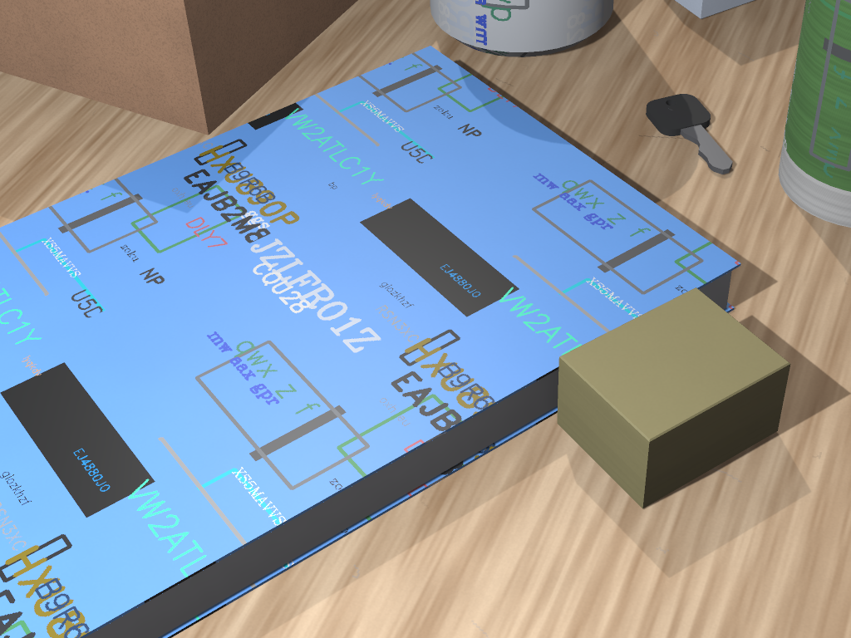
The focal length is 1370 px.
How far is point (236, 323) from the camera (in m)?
0.420
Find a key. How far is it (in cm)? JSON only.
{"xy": [689, 125], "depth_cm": 51.4}
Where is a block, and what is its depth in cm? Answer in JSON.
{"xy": [671, 395], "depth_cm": 37.7}
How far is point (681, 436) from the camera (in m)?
0.374
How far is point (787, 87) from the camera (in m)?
0.536
